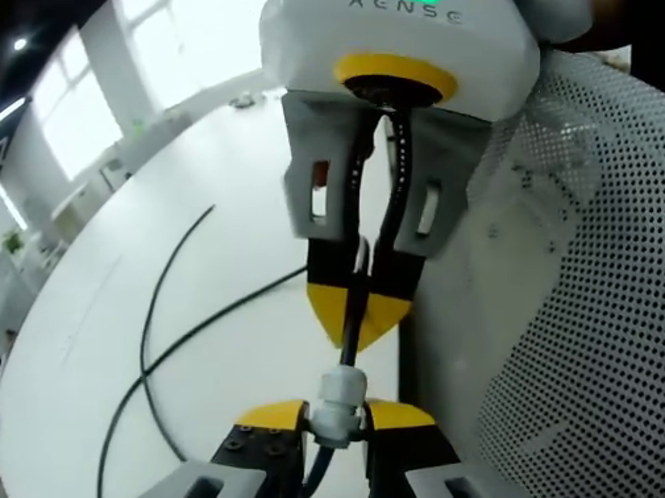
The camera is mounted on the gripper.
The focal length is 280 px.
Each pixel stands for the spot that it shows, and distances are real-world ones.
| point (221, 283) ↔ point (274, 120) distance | 30 in |
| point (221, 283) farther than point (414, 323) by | 4 in |
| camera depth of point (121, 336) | 12 in |
